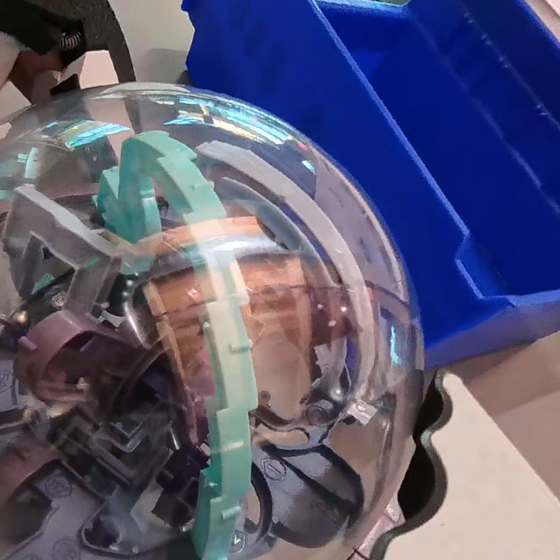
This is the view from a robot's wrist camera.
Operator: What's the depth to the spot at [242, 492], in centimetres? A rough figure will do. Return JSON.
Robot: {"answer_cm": 9}
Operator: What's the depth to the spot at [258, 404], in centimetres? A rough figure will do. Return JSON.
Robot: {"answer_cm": 10}
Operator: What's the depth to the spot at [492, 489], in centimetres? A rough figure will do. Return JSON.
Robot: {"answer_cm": 9}
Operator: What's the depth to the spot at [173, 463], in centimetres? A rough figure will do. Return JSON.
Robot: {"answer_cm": 10}
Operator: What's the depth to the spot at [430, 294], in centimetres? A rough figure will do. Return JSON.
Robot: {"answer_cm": 27}
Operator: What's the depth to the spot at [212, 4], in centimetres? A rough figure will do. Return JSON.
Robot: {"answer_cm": 38}
